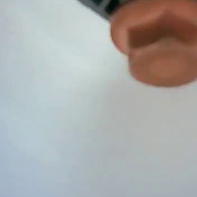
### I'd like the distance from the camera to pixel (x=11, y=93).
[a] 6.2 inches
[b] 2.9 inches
[a] 6.2 inches

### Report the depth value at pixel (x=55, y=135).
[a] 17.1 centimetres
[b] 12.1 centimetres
[a] 17.1 centimetres

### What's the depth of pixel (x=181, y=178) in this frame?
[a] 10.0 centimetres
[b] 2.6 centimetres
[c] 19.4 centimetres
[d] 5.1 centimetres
[c] 19.4 centimetres

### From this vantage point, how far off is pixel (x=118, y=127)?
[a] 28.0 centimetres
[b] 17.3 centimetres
[b] 17.3 centimetres

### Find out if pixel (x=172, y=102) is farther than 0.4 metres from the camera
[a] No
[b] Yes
[a] No

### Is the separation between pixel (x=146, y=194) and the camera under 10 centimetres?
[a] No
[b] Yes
[a] No

